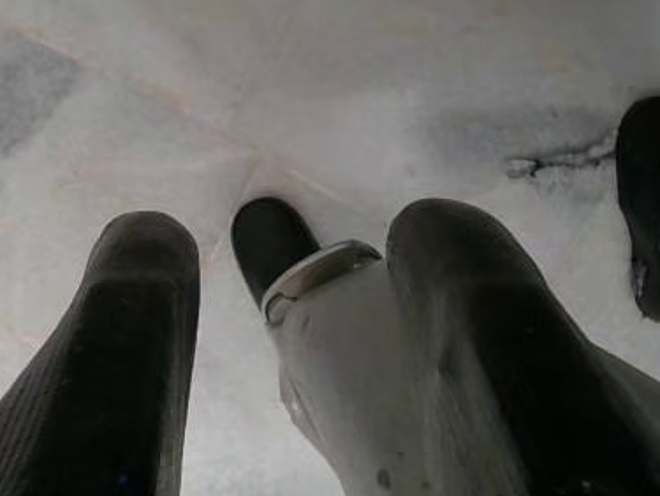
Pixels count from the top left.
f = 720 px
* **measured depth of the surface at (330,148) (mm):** 633
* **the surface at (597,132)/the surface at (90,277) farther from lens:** surface at (597,132)
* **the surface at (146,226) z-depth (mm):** 92
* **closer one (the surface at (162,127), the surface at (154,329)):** surface at (154,329)
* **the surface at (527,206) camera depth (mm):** 654
